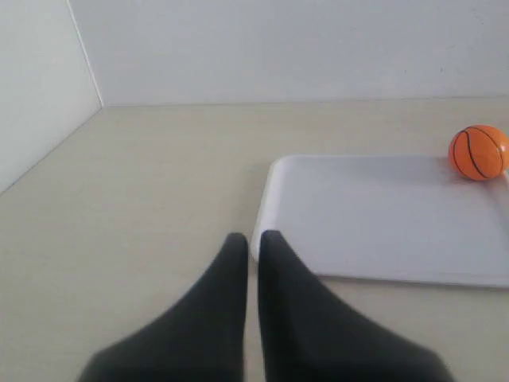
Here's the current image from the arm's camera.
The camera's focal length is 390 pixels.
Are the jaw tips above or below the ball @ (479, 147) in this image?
below
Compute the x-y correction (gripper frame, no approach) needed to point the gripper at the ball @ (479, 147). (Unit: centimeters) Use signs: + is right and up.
[23.1, -4.6]
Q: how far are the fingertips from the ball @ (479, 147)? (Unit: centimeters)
37.2
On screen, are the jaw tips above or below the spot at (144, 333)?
above
